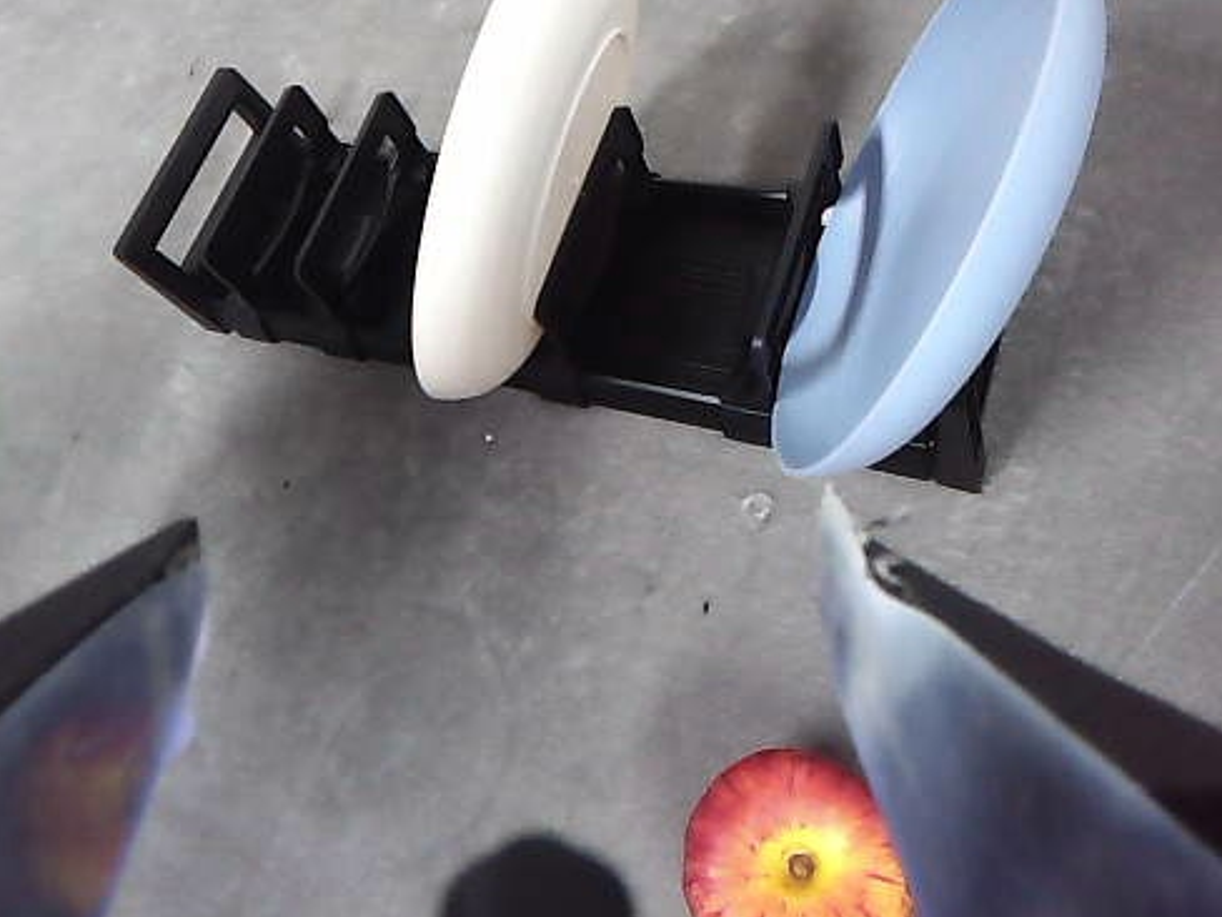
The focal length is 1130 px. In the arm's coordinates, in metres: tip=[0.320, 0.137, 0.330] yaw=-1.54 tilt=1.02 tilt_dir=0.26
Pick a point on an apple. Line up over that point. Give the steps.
Apple: at (797, 873)
Where the gripper would land: (806, 892)
Gap right in the image ≈ -0.002 m
Gap up in the image ≈ 0.005 m
Image right, in the arm's axes = (cos(yaw), sin(yaw)) = (cos(-1.54), sin(-1.54)) = (0.031, -1.000)
Image up, in the arm's axes = (-sin(yaw), cos(yaw)) = (1.000, 0.031)
Move = gap right · image right + gap up · image up = -0.002 · (0.031, -1.000) + 0.005 · (1.000, 0.031) = (0.005, 0.002) m
Goal = tip + move = (0.320, 0.137) + (0.005, 0.002) = (0.325, 0.139) m
Distance to move = √(0.005² + 0.002²) = 0.005 m
Already lined up (within 0.02 m)? 0.005 < 0.02, so yes
